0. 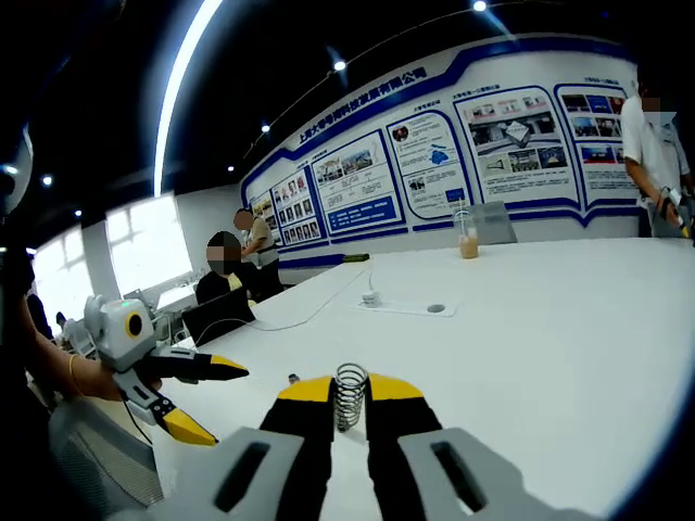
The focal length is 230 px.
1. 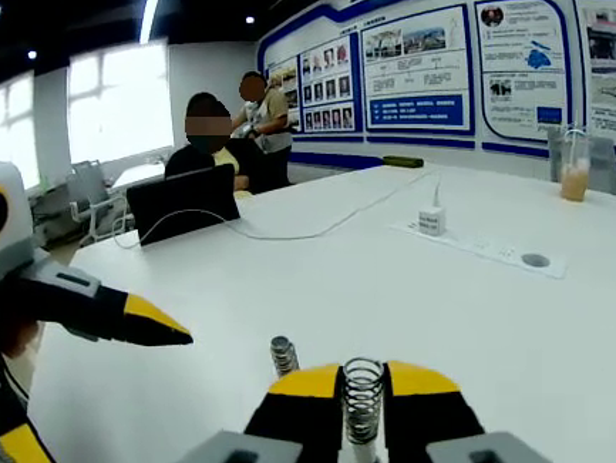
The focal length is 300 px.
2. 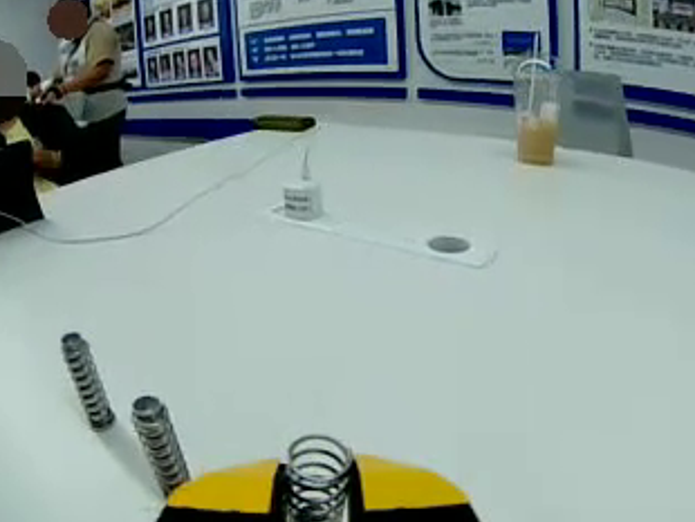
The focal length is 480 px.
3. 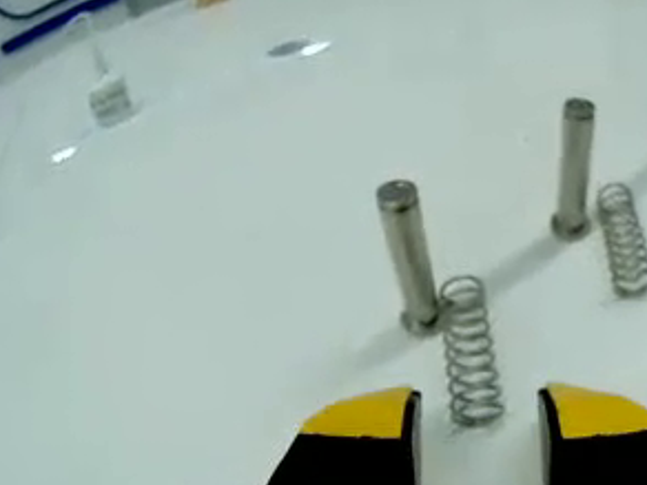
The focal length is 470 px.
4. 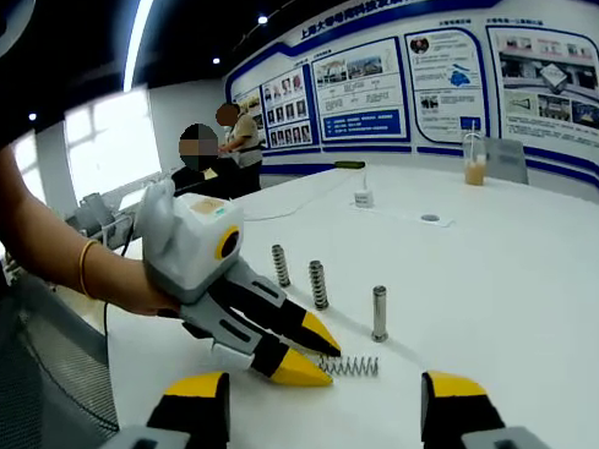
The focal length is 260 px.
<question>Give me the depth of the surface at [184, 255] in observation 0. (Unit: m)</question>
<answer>Approx. 3.69 metres</answer>
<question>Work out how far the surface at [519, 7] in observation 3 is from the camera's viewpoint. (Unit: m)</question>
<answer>Approx. 0.39 metres</answer>
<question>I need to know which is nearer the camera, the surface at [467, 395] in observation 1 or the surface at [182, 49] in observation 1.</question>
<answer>The surface at [467, 395] in observation 1</answer>
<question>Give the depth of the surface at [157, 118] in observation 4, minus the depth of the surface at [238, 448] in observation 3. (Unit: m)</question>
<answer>3.78 metres</answer>
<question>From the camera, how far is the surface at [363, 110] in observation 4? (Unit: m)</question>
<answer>Approx. 2.45 metres</answer>
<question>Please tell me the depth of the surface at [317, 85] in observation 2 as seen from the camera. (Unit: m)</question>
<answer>Approx. 2.55 metres</answer>
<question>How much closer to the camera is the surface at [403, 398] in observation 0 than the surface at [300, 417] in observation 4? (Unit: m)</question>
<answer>0.08 metres</answer>
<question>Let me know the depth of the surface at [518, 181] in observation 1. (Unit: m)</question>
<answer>Approx. 0.71 metres</answer>
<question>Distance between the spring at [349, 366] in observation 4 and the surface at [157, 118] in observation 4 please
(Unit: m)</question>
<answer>Approx. 5.06 metres</answer>
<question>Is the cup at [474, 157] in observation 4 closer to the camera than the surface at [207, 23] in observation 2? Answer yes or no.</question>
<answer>Yes</answer>
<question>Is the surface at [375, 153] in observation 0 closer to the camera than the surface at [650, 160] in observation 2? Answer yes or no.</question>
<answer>No</answer>
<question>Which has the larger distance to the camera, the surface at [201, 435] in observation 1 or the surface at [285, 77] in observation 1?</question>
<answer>The surface at [285, 77] in observation 1</answer>
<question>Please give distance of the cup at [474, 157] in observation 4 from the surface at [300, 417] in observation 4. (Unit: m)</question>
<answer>Approx. 0.85 metres</answer>
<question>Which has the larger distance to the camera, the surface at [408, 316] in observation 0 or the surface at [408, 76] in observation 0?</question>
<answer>The surface at [408, 76] in observation 0</answer>
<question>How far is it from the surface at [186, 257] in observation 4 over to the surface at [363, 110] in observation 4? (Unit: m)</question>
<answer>Approx. 2.69 metres</answer>
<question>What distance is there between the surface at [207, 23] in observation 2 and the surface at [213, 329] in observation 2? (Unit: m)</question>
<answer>Approx. 3.11 metres</answer>
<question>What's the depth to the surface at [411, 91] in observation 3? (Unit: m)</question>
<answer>Approx. 0.30 metres</answer>
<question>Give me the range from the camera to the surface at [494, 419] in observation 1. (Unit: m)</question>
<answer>Approx. 0.14 metres</answer>
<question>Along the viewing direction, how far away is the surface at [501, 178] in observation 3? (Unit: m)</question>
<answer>Approx. 0.21 metres</answer>
